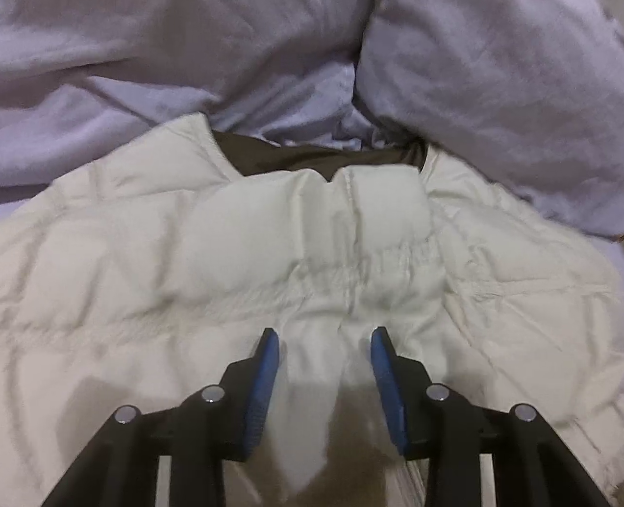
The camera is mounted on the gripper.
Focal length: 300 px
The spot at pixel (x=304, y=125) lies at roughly 25 cm from the camera.
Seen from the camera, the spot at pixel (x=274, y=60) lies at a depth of 20 cm.
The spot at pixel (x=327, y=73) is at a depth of 24 cm.
